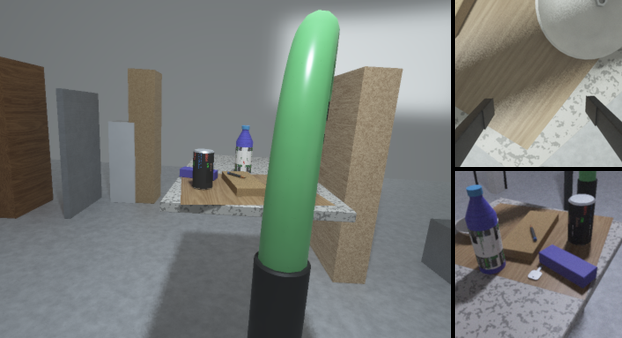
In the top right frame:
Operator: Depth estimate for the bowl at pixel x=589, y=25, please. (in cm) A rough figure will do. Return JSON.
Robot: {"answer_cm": 22}
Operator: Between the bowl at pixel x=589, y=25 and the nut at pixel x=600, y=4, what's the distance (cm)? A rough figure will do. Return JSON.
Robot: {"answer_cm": 3}
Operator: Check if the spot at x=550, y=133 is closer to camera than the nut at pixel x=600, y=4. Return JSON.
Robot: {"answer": false}
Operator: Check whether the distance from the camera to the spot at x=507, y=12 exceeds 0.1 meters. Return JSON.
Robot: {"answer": true}
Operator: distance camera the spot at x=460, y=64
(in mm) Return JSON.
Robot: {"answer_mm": 228}
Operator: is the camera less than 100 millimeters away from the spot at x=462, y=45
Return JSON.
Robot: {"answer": false}
